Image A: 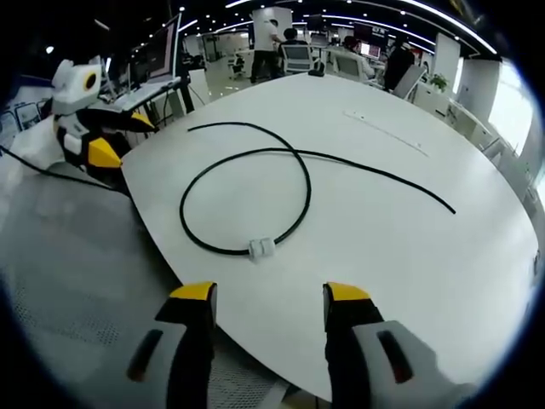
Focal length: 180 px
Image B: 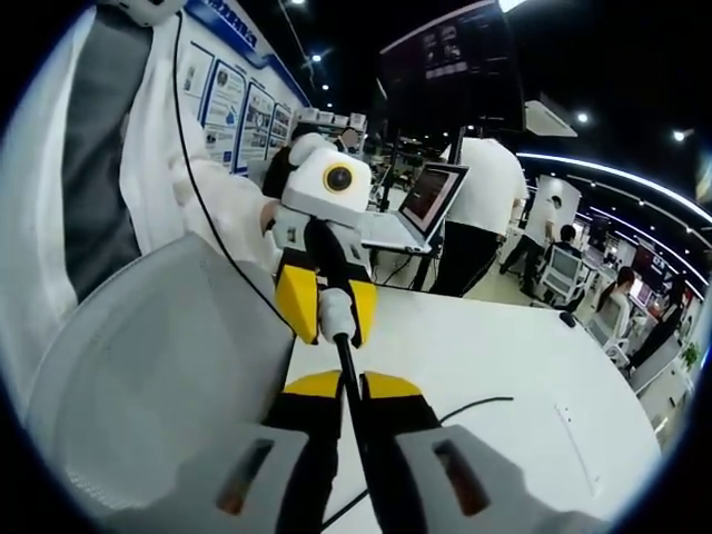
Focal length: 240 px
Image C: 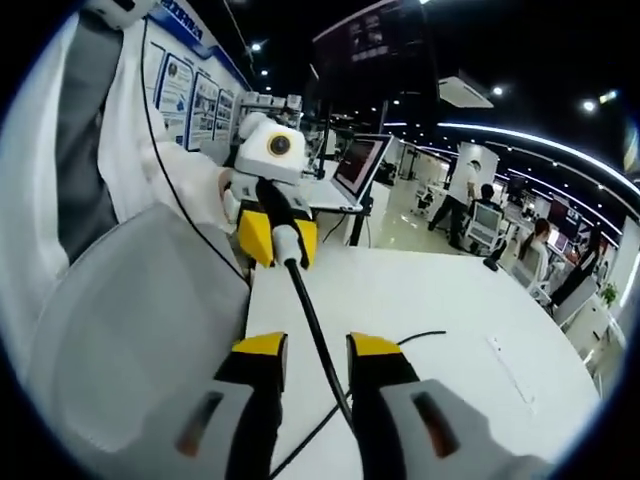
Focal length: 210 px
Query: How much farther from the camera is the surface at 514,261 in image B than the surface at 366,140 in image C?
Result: 238.8 cm
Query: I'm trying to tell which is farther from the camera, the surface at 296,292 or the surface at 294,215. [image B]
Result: the surface at 294,215
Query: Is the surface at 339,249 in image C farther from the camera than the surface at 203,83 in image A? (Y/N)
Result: N
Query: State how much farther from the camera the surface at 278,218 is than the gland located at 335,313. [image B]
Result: 6.2 cm
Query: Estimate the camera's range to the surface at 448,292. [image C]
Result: 55.7 cm
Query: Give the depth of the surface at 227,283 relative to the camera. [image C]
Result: 35.7 cm
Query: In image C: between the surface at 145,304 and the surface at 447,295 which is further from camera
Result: the surface at 447,295
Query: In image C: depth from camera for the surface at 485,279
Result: 67.0 cm
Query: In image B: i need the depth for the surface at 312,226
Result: 20.8 cm
